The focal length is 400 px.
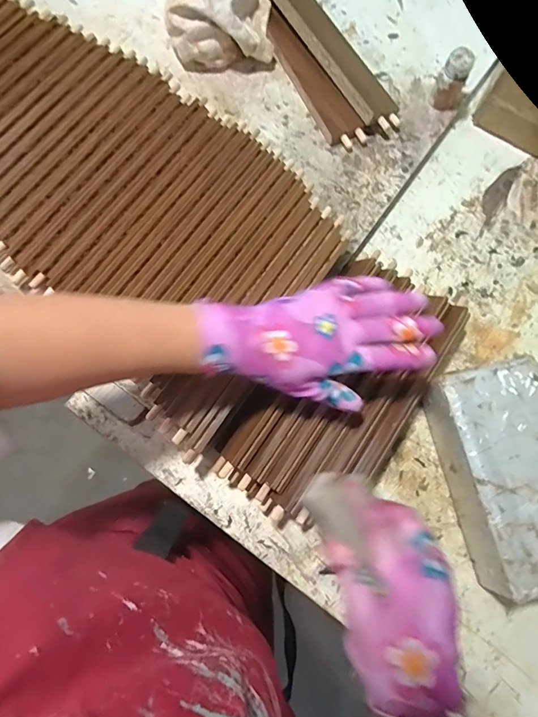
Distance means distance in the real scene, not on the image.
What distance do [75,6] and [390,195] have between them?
19.87 inches

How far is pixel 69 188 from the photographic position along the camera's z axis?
1.390 feet

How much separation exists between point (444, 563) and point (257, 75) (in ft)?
1.913

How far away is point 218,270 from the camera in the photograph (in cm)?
39.9

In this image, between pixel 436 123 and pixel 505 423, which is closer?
pixel 505 423

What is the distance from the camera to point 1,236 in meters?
0.412

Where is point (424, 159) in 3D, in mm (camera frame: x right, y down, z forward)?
(198, -253, 505)

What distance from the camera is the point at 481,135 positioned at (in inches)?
20.42

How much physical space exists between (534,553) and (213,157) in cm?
49.3

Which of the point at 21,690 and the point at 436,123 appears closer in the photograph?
the point at 21,690

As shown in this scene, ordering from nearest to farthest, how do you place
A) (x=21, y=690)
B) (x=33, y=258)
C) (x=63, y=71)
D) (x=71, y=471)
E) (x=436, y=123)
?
(x=21, y=690) < (x=33, y=258) < (x=63, y=71) < (x=436, y=123) < (x=71, y=471)

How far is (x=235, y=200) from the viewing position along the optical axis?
16.49 inches

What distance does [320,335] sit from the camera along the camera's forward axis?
0.325 meters

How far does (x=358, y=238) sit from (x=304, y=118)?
0.584 ft

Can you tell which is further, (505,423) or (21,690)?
(505,423)

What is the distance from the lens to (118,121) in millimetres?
444

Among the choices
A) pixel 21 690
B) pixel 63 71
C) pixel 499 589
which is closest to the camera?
pixel 21 690

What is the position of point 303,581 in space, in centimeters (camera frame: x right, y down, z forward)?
(3.4, 21.9, 39.0)

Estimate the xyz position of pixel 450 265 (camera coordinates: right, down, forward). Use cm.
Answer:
(21.9, -11.1, 47.7)

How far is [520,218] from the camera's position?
1.624ft

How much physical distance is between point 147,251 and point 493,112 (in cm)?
46.2

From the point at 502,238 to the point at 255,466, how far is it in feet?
1.332

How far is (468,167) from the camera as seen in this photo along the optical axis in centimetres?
51.0
